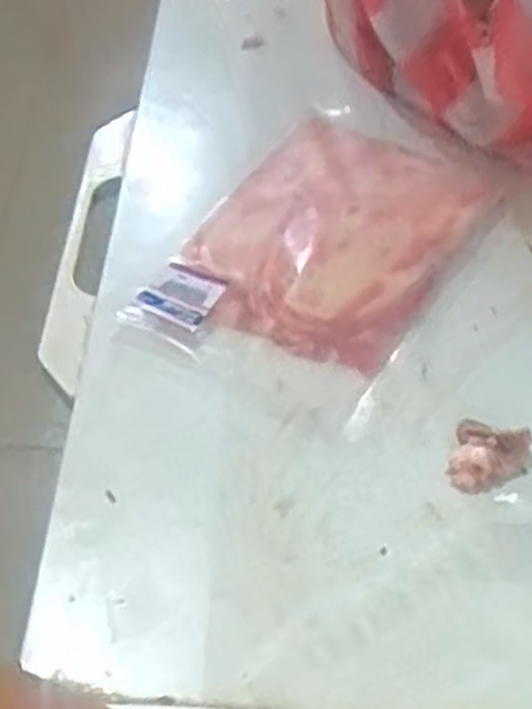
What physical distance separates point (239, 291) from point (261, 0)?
376mm

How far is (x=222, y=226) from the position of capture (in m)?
0.664

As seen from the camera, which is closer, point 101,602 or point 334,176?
point 101,602

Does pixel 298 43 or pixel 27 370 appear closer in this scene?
pixel 298 43

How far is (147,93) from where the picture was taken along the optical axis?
2.586ft

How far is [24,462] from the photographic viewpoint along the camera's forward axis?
176.5cm

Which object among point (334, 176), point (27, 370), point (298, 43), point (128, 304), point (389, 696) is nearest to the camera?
point (389, 696)

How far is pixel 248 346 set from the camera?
1.987 ft

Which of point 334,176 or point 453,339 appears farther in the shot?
point 334,176

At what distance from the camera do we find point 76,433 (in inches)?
22.42

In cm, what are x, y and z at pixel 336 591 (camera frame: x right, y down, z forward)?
(3.8, 12.9, 50.4)

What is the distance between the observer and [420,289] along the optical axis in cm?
64.9

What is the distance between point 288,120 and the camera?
0.770 meters

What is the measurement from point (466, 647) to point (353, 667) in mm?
61

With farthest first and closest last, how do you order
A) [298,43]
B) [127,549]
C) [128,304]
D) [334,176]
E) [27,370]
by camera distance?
[27,370]
[298,43]
[334,176]
[128,304]
[127,549]

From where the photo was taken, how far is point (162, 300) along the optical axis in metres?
0.626

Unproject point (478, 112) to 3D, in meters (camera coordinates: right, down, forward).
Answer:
(0.150, -0.170, 0.676)

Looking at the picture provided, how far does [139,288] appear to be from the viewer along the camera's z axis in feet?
2.083

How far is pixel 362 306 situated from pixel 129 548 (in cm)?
22.8

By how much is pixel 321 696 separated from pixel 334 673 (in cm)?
1.4

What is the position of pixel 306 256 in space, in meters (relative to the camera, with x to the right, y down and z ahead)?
(0.027, -0.066, 0.636)

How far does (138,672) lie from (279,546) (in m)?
0.105

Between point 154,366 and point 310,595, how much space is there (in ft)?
0.605
